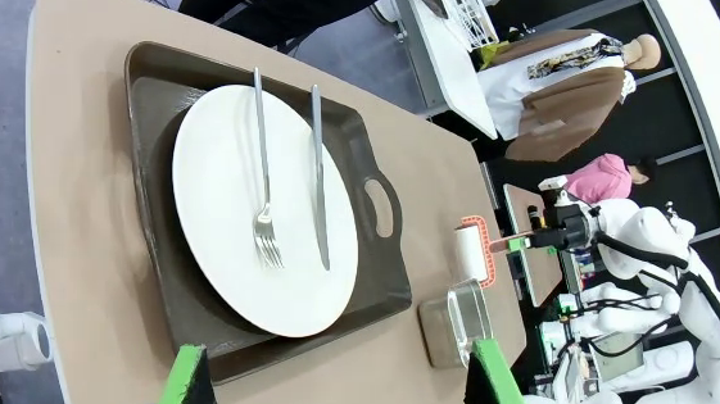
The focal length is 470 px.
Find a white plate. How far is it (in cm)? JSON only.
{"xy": [298, 300], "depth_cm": 44.0}
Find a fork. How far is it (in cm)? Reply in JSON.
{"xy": [263, 225], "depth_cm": 43.4}
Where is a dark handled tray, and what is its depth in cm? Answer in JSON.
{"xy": [167, 77], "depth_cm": 39.7}
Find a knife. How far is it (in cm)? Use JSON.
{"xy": [315, 90], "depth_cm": 53.9}
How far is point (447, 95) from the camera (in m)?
1.310
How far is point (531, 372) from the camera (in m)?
2.014
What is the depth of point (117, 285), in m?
0.311
